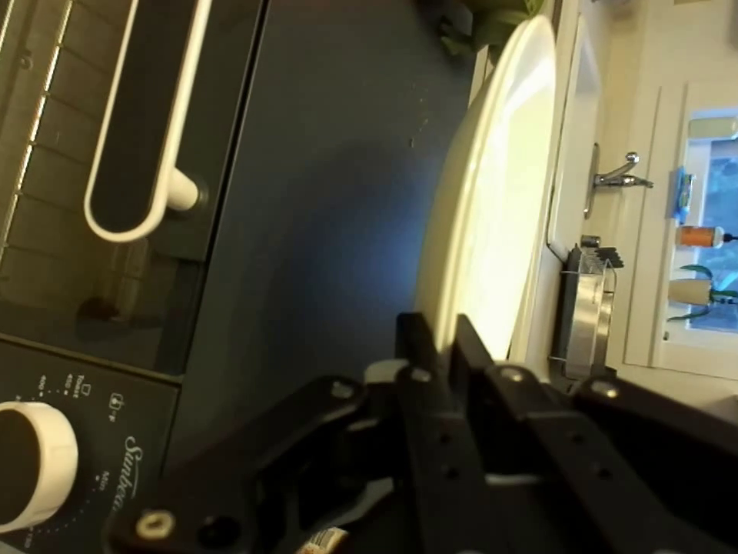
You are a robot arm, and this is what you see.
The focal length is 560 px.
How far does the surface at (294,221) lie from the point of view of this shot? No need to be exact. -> It's roughly 23 centimetres from the lens.
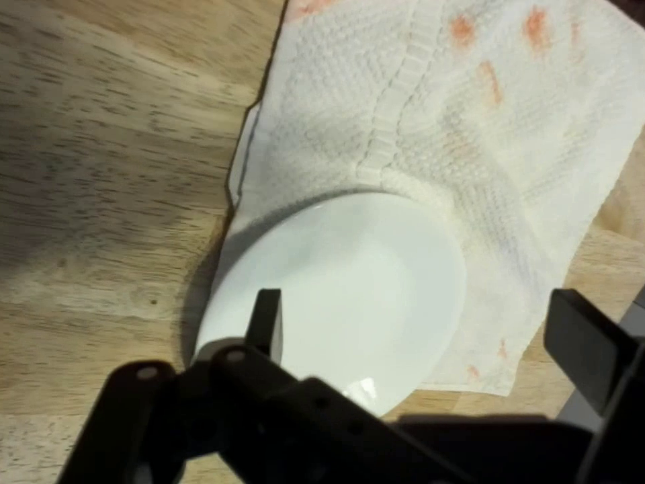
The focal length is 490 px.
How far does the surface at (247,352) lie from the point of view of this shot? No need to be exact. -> It's roughly 12 centimetres from the lens.
